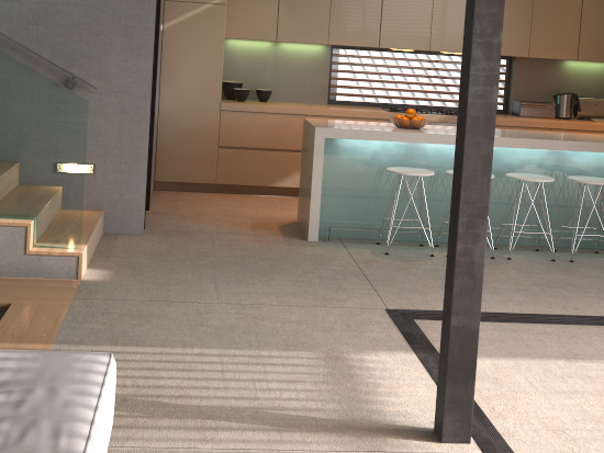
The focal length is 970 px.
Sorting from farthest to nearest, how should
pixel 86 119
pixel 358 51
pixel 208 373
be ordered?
pixel 358 51 → pixel 86 119 → pixel 208 373

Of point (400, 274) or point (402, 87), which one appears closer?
point (400, 274)

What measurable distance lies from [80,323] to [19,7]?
296cm

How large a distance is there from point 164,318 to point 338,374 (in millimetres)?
1175

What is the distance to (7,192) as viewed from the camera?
6.05m

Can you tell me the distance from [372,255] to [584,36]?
4130 mm

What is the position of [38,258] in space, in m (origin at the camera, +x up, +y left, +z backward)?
(-0.19, 1.63, -6.06)

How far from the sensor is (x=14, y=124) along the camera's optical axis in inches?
235

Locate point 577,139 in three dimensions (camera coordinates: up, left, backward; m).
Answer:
(0.71, -2.25, -7.91)

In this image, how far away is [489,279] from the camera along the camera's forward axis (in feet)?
22.5

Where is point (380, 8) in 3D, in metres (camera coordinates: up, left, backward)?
(2.20, -0.79, -9.63)

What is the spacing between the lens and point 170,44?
9257 millimetres

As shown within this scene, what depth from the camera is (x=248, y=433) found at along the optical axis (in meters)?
4.02

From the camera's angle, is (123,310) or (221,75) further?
(221,75)

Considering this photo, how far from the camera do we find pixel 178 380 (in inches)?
179

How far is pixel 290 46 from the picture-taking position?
10.00 m

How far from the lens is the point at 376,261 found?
7152mm

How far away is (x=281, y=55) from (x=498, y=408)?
242 inches

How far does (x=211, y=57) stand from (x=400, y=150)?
249 cm

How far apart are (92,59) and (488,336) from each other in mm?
3607

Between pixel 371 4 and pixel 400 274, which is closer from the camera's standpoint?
pixel 400 274

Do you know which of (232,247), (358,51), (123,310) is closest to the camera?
(123,310)

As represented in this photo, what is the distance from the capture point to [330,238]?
7.70 meters
